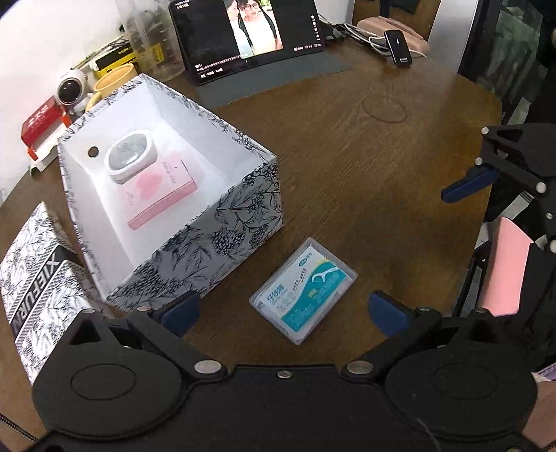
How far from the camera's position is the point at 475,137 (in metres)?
0.321

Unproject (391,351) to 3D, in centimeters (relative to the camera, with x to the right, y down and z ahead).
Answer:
(3.2, 3.6, 6.7)

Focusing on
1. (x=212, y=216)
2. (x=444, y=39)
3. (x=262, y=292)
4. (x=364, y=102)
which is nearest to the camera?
(x=212, y=216)

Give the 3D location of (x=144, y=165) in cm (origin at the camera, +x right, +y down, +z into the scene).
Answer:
(-17.6, -8.2, 28.7)

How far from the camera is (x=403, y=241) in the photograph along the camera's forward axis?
0.243 metres

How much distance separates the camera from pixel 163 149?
12.15 inches

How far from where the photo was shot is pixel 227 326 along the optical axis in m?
0.209

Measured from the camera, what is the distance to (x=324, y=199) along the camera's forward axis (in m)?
0.269

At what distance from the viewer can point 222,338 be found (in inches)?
8.01

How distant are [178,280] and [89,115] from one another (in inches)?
10.52

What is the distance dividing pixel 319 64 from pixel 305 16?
118 mm

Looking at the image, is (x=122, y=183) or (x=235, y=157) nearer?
(x=235, y=157)

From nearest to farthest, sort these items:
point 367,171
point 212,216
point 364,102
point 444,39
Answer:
1. point 212,216
2. point 367,171
3. point 364,102
4. point 444,39

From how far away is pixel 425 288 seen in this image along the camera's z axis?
22.0 cm

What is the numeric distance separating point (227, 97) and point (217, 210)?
0.289 m

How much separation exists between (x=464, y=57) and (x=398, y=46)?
809mm

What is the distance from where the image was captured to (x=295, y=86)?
373mm

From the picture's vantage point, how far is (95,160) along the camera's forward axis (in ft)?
0.951

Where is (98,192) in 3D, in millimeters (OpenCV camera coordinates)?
(-254, -52, 288)

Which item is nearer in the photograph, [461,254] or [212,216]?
[212,216]

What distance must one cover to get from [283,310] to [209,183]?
0.533 feet

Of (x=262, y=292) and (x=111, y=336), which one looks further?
(x=262, y=292)

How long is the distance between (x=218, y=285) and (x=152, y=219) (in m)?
0.113
